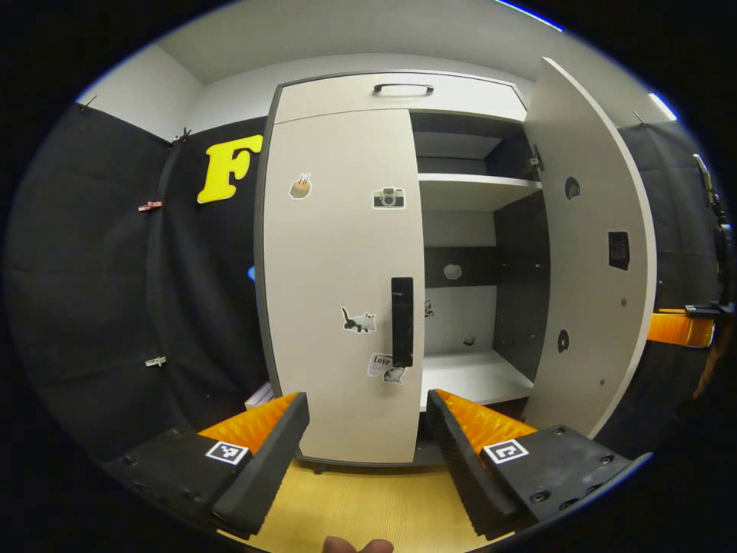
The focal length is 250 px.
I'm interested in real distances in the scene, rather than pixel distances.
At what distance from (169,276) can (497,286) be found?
115.1 cm

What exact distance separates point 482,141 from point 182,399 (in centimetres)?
151.3

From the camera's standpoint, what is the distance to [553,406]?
27.2 centimetres

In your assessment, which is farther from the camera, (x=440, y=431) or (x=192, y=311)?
(x=192, y=311)

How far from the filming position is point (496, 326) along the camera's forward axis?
24.37 inches

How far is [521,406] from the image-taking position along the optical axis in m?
0.384

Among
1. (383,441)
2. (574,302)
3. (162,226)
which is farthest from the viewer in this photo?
(162,226)

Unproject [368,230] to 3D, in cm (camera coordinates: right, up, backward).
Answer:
(0.1, 7.7, -35.3)

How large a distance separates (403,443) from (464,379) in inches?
8.67

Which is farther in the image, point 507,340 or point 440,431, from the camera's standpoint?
point 507,340

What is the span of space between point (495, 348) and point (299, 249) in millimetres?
604

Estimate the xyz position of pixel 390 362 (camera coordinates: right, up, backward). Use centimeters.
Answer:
(3.5, -15.3, -36.2)

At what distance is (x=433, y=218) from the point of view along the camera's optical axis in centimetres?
63.1

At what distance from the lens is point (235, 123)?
748mm

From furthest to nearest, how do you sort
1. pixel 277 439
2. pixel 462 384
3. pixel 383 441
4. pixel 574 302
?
pixel 462 384 → pixel 383 441 → pixel 574 302 → pixel 277 439

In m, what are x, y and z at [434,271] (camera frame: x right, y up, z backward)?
(0.178, 0.015, -0.642)

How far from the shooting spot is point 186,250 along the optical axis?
29.21 inches

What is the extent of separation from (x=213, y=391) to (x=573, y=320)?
1207mm

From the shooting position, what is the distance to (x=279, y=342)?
377mm

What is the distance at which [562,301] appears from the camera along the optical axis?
0.305 meters

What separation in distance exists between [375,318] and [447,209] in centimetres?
39.9

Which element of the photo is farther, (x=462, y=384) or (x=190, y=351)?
(x=190, y=351)

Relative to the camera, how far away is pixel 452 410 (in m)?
0.113
